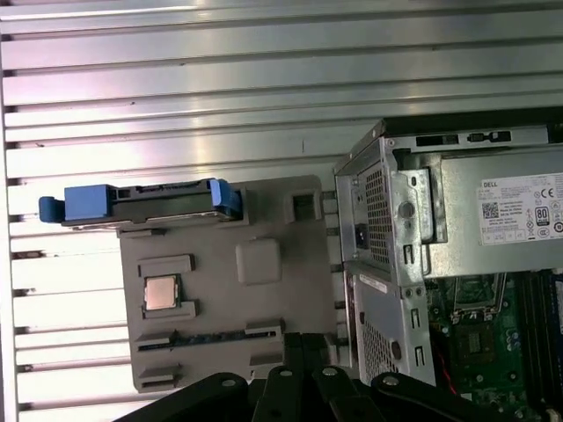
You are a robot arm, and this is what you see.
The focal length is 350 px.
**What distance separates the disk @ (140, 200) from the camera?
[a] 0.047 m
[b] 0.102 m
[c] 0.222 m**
[c]

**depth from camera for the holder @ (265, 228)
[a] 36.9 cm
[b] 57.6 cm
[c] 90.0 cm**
[a]

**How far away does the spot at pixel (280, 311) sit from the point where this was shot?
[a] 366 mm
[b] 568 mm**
[a]

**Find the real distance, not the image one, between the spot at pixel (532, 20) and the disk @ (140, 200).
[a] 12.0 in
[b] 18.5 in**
[b]

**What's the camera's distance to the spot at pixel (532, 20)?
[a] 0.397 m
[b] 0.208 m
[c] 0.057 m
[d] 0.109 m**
[a]

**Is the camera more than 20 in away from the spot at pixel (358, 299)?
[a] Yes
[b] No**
[b]

